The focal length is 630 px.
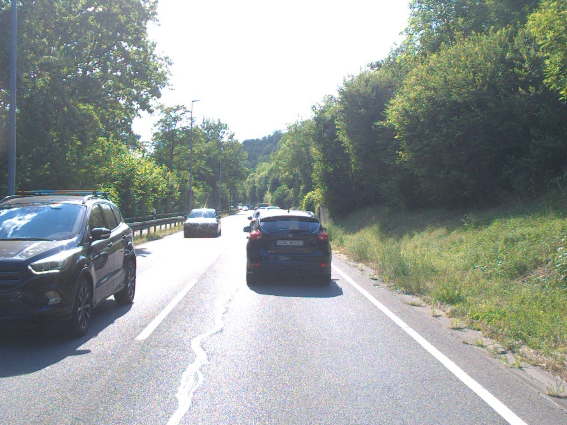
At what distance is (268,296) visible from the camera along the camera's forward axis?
1100 cm

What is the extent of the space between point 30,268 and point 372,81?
22.7 metres

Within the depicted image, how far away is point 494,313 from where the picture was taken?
8.63 meters

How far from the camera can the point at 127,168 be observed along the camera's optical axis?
138 ft

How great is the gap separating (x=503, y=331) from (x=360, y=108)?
2304 centimetres

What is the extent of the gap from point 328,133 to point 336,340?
104 ft

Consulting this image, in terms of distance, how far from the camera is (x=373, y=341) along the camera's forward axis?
24.1 ft

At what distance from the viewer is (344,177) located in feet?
128

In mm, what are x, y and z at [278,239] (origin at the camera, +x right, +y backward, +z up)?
(-91, -12025, -487)

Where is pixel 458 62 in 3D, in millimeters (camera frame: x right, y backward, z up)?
(6079, -21835, 4962)

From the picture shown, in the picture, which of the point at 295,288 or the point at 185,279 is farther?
the point at 185,279

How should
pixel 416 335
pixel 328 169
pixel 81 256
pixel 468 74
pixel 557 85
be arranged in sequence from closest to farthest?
1. pixel 416 335
2. pixel 81 256
3. pixel 557 85
4. pixel 468 74
5. pixel 328 169

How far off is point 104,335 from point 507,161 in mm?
18180

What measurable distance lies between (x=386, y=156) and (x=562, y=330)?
65.8 feet

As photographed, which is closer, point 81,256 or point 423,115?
point 81,256

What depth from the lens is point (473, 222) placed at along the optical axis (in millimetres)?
17805

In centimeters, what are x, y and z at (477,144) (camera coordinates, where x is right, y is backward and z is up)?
(633, -2053, 212)

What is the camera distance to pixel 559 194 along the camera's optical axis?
51.8 ft

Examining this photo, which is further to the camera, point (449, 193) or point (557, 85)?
point (449, 193)

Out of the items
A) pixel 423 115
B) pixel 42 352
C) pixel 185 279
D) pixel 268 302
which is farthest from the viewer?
pixel 423 115

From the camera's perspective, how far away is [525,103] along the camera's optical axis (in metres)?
18.2

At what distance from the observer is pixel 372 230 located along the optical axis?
27193 mm

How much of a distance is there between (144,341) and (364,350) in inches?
98.1
